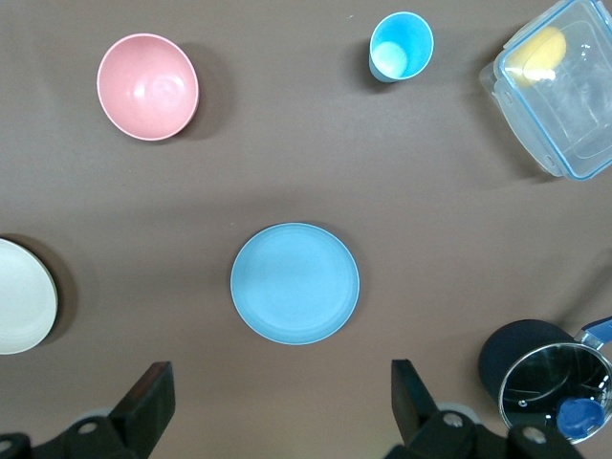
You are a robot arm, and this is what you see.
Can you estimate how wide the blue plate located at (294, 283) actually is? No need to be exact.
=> It measures about 20 cm.
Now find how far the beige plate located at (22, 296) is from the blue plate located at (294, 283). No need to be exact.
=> Looks like 44 cm.
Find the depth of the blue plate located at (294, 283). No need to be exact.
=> Maybe 59 cm.
